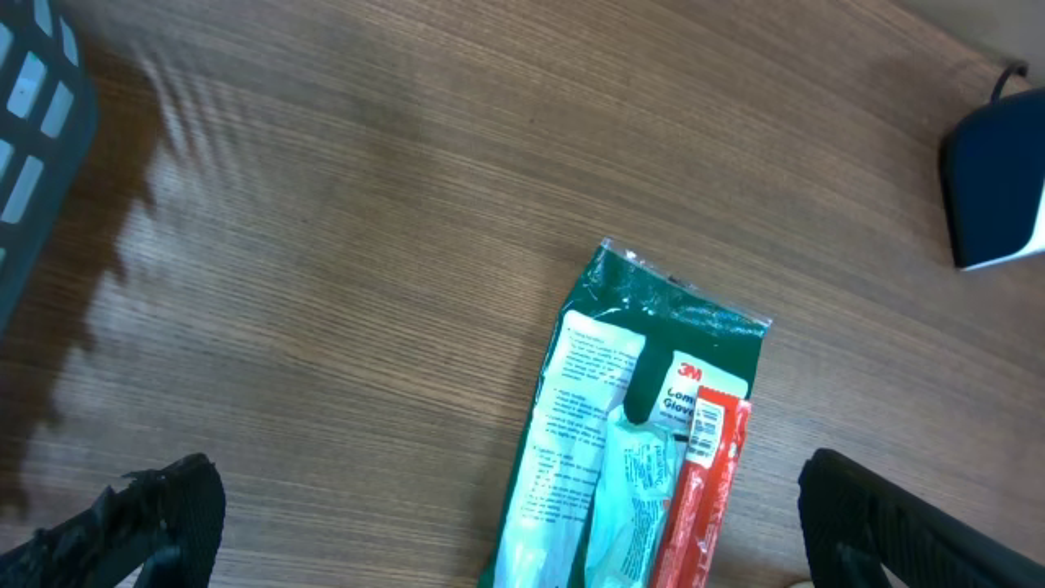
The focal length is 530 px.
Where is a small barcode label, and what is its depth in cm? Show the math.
Location: (709, 415)
Edge pixels: (700, 463), (711, 404)
Size in the image = sqrt((711 - 700)^2 + (463 - 404)^2) = 60 px
True size: about 3.2 cm
Depth = focal length * true size / size in the image = 530 * 3.2 / 60 = 28.3 cm
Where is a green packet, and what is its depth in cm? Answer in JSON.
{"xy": [647, 343], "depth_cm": 31.3}
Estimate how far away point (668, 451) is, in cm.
27.7
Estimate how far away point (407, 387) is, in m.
0.286
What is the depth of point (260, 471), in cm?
26.4
